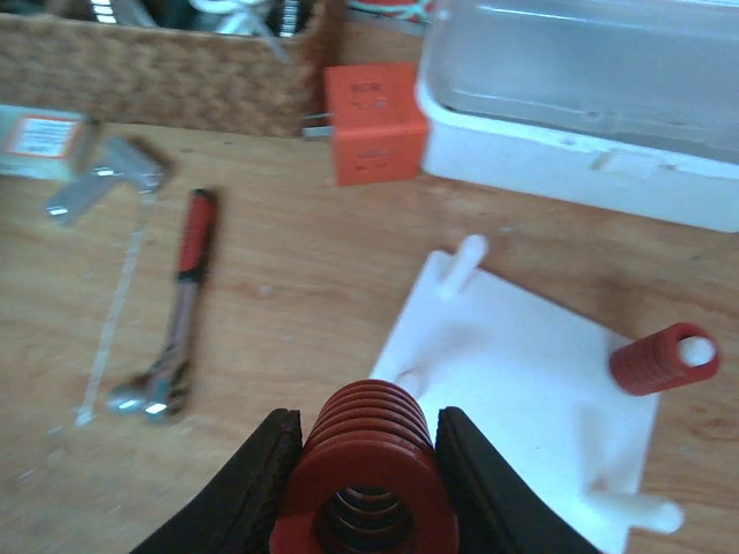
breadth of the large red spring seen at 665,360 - 3 cm
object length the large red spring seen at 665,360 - 6 cm
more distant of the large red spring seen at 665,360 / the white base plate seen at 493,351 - The white base plate
